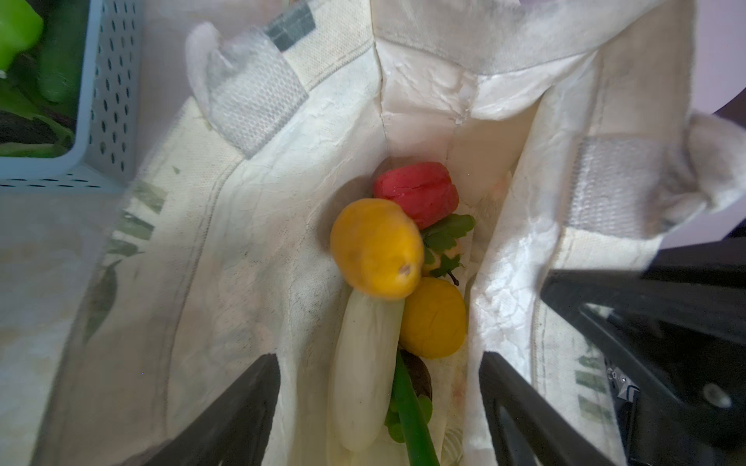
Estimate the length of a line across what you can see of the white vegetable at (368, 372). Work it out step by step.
Actual span ~ 4.7 cm
Opposite edges: (331, 367), (393, 376)
Span in the image = sqrt((393 - 331)**2 + (376 - 367)**2) = 63 px
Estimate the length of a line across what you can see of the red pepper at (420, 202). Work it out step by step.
Actual span ~ 5.3 cm
Opposite edges: (402, 166), (431, 224)
Span in the image = sqrt((431 - 402)**2 + (224 - 166)**2) = 65 px
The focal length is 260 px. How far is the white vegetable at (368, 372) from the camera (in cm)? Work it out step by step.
Depth = focal length * actual span / span in the image = 260 * 4.7 / 63 = 19.4 cm
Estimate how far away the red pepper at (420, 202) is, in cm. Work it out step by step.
Depth = focal length * actual span / span in the image = 260 * 5.3 / 65 = 21.2 cm
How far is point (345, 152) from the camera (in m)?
0.173
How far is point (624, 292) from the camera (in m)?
0.101
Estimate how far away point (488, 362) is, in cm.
8.2
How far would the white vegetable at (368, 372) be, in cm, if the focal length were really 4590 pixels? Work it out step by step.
Depth = focal length * actual span / span in the image = 4590 * 4.7 / 63 = 342.4 cm
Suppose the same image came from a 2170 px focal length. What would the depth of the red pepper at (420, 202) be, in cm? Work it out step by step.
Depth = focal length * actual span / span in the image = 2170 * 5.3 / 65 = 176.9 cm
